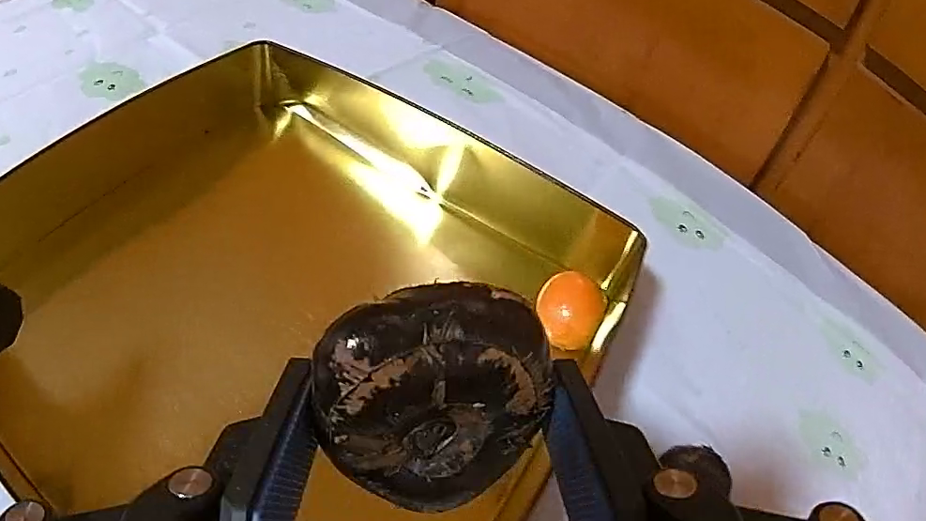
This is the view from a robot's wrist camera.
When pixel columns are numbered from the right, which object has the smaller column index, the orange near 570,301 or the dark fruit near 430,382? the orange
Suppose the image is mirrored across its vertical midline. Is the gold tray near 179,246 then left or right of centre? right
Reading the objects left to right like words in a sentence, does the orange near 570,301 come after or before the dark fruit near 430,382? after
